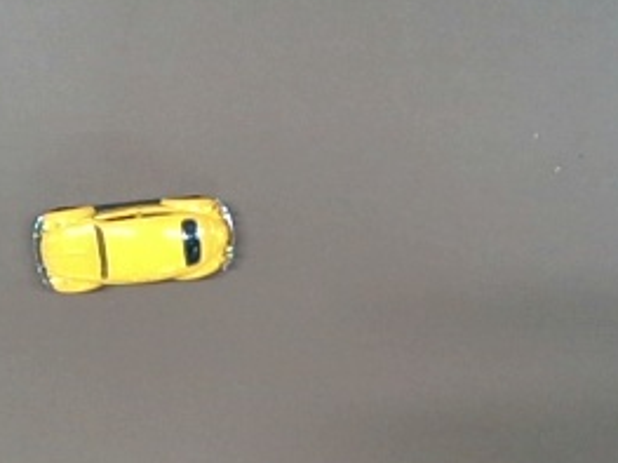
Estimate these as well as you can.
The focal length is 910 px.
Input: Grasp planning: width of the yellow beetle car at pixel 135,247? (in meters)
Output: 0.043 m.
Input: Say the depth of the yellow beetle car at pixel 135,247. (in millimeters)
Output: 493 mm.
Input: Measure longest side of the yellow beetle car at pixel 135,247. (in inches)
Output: 4.4 in.
